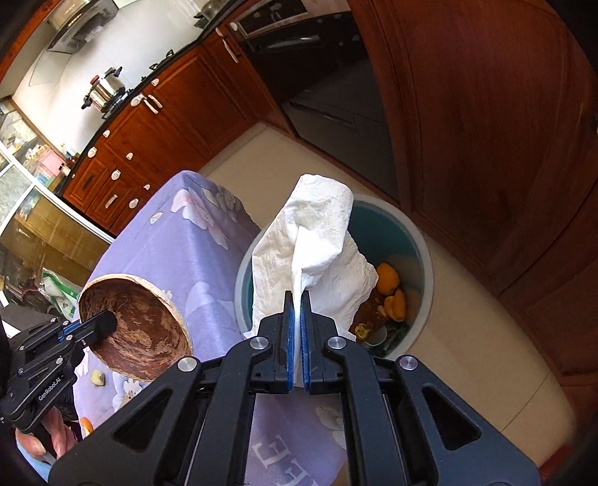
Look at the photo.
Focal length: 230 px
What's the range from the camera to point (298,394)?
0.260 meters
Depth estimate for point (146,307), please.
0.151 meters
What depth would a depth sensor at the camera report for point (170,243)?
0.319 meters
